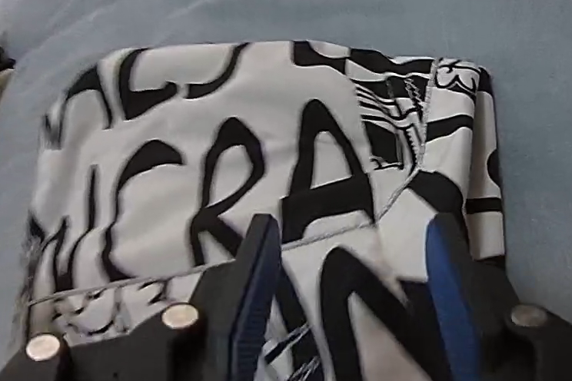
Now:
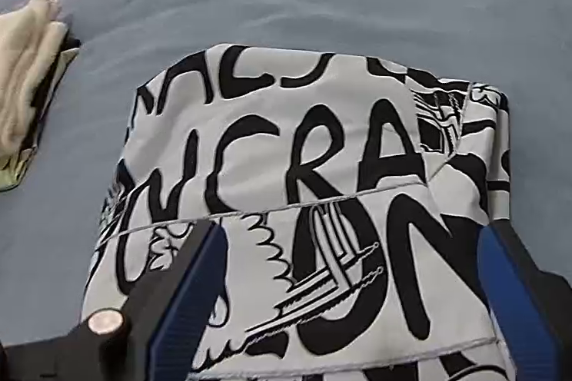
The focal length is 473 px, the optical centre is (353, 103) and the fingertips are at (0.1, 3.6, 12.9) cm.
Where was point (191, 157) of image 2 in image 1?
[89, 203]
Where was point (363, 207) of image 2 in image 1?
[287, 268]
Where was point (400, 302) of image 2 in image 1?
out of view
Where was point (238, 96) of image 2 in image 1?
[139, 116]
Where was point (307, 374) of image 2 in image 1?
out of view
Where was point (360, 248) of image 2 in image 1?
[287, 331]
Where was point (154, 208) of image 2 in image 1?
[55, 273]
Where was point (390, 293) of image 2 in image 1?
out of view
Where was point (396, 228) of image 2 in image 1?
[332, 301]
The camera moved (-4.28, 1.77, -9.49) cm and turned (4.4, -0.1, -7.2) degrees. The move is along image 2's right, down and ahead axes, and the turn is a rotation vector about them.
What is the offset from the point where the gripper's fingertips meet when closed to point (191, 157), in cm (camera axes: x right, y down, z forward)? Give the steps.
Match in image 1: (89, 203)
Lens distortion: too large to triangulate
Depth ≈ 34.6 cm
Right of the camera ≈ -12.4 cm
Down from the camera ≈ 4.1 cm
Offset = (right, down, depth) − fingertips = (-12.4, 4.1, 34.6) − (0.1, 3.6, 12.9) = (-12.5, 0.5, 21.7) cm
Between the fingers? no
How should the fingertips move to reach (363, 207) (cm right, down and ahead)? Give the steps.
Match in image 1: (287, 268)
Lens distortion: small
With the camera's turn undone = (287, 268) rotated by (-4.4, 0.1, 7.2) degrees = (263, 300)
Shift in x = 263 − 363 = -100 px
Pixels from centre = 263 − 353 = -90 px
Depth = (focal length × move right − pixels from centre × move ahead) / shift = (473 × (-4.28) − (-90) × (-9.49)) / (-100) = (-2024.44 − 854.1) / (-100) = -2878.54 / (-100) = 28.8 cm
Right of the camera = (x − centre x) × depth / focal length = (363 − 353) × 28.8 / 473 = 0.6 cm
Down from the camera = (y − centre y) × depth / focal length = (207 − 103) × 28.8 / 473 = 6.3 cm
Offset = (right, down, depth) − fingertips = (0.6, 6.3, 28.8) − (0.1, 3.6, 12.9) = (0.5, 2.7, 15.9) cm
Between the fingers? no
